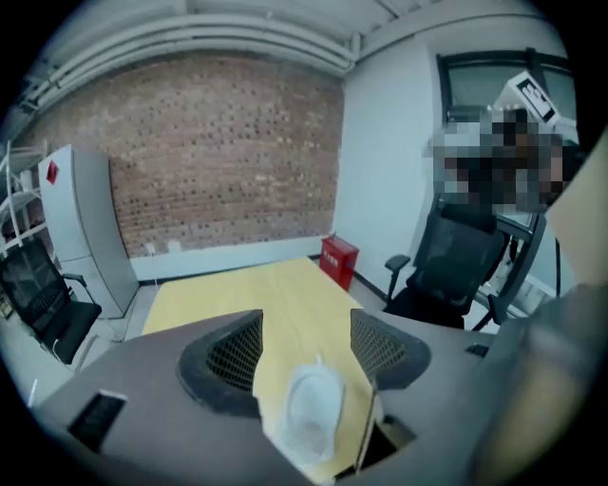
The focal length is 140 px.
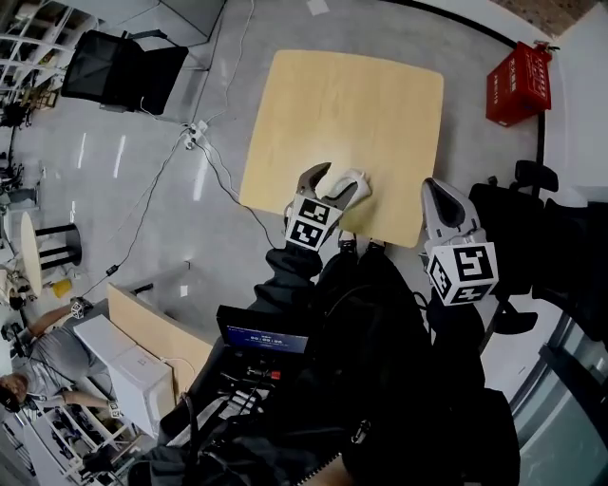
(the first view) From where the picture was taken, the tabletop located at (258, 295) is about 16 in away.
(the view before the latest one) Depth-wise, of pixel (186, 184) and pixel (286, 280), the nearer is pixel (286, 280).
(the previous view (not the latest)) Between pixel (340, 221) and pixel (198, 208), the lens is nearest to pixel (198, 208).
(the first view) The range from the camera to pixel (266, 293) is 16 in.
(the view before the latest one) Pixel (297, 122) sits 51 in from the camera.
